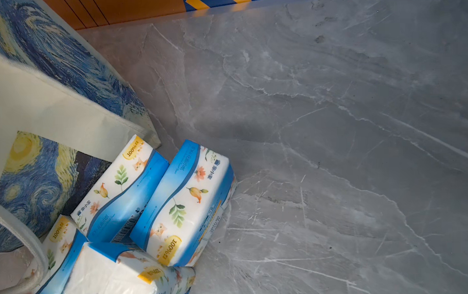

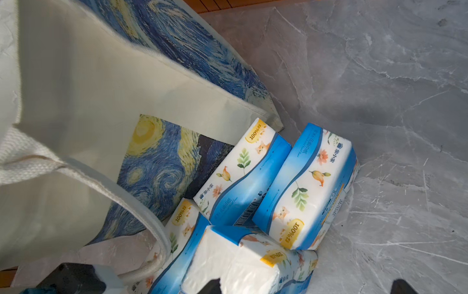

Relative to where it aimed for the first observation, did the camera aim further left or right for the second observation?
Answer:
left
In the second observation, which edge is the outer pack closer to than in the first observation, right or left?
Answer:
right
